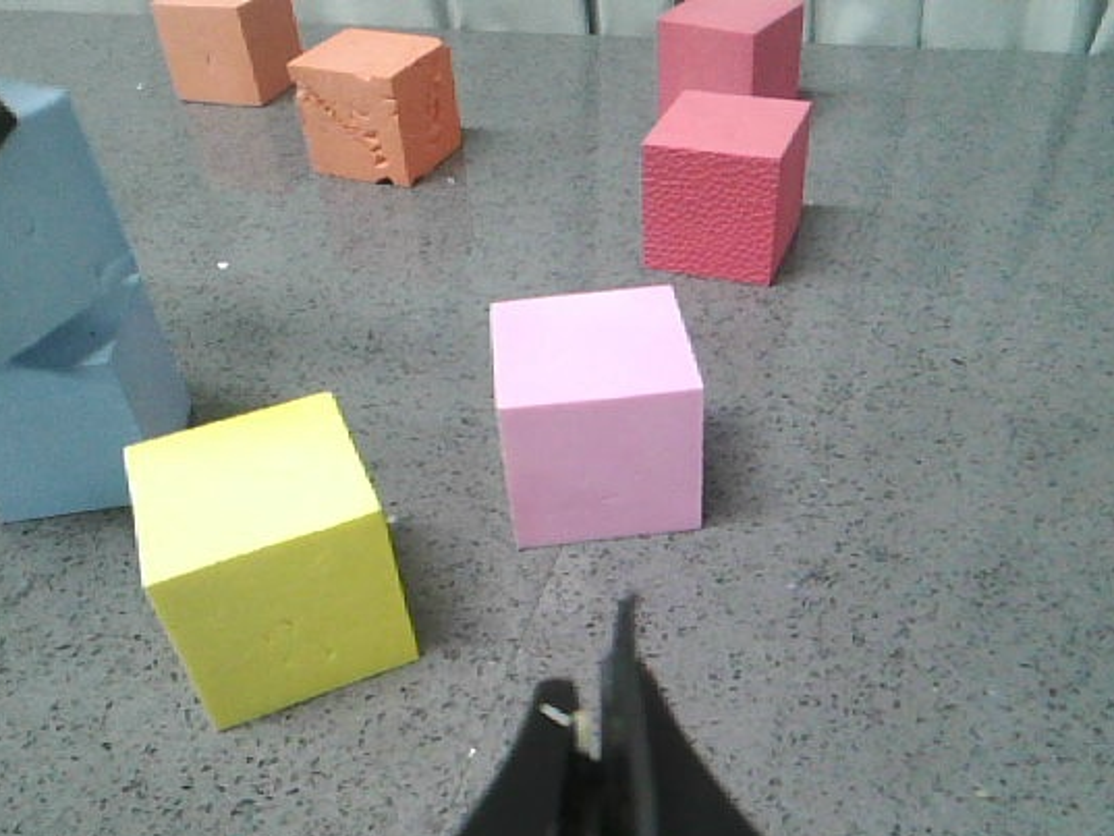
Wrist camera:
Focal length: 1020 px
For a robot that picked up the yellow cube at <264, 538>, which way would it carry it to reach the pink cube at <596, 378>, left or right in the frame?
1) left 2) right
2
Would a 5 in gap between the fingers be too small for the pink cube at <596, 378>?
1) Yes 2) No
2
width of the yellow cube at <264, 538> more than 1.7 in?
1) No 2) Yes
2
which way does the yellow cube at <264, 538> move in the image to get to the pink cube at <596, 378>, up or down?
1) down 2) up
2
